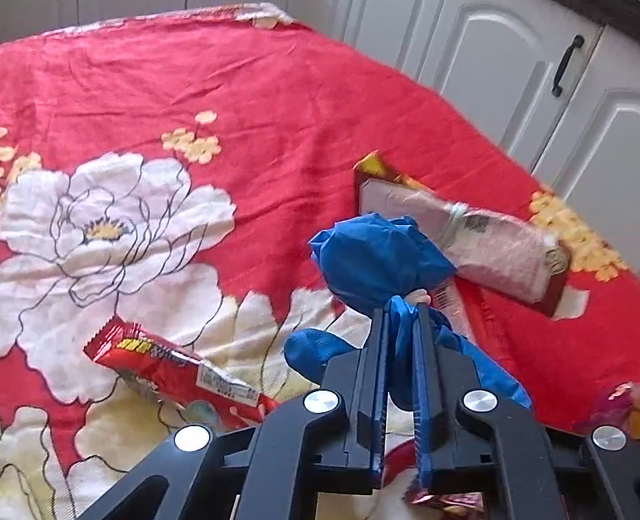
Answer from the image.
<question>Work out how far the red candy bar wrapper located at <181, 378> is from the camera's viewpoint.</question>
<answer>15.3 cm</answer>
